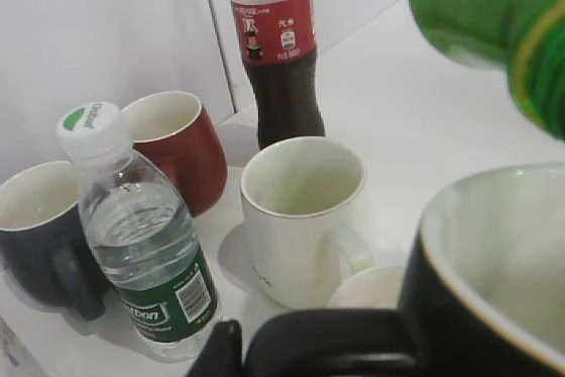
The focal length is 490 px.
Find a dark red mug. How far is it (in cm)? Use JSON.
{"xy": [177, 142], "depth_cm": 38.7}
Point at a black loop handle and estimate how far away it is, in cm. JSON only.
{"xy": [333, 339], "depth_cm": 8.7}
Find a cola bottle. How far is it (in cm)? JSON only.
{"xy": [277, 61], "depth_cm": 37.1}
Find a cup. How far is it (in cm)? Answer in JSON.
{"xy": [494, 335], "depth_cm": 7.1}
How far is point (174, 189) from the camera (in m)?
0.272
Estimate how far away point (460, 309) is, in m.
0.076
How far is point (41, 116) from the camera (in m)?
0.413
